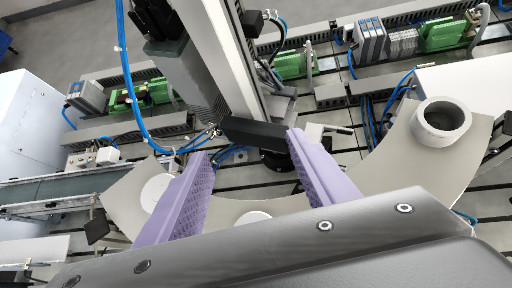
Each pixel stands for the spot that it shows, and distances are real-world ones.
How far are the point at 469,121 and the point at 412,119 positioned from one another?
0.040m

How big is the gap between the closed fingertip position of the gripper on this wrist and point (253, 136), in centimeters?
17.6

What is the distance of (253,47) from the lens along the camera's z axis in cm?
40.8

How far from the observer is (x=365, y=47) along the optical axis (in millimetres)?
522

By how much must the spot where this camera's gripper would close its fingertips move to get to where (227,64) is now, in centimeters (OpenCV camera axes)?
(-2.5, -9.2, 8.1)

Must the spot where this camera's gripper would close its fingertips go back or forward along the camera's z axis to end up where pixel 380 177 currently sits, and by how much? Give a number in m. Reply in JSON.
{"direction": "forward", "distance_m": 0.038}

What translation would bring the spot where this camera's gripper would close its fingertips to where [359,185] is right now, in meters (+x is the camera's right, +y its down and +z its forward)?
(0.097, 0.029, 0.039)

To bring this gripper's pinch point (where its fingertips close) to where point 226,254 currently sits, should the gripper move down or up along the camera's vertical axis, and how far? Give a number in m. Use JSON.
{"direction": "down", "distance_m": 0.021}

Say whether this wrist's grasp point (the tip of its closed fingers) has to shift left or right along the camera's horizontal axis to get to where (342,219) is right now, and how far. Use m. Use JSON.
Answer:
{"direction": "right", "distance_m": 0.028}

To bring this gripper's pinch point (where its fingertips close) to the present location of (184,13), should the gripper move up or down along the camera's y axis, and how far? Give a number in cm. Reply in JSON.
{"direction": "up", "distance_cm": 12.2}

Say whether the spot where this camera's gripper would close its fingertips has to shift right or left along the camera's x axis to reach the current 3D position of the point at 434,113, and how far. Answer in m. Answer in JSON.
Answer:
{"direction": "right", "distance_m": 0.170}

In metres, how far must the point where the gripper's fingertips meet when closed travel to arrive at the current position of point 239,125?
0.180

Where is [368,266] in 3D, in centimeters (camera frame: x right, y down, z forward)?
(2.3, 2.5, 5.1)

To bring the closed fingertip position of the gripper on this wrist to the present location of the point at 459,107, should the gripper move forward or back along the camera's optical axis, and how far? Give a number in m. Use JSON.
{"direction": "forward", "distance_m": 0.027}

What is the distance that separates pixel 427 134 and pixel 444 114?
3.7 centimetres

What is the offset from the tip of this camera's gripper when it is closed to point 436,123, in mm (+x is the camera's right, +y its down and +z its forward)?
(169, -27, 45)

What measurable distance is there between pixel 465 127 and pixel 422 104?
0.036 metres

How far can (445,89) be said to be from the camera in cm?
38.0

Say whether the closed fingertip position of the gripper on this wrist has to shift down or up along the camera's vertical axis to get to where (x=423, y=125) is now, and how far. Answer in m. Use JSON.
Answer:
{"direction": "up", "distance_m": 0.023}

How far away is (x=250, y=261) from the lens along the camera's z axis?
0.201 feet
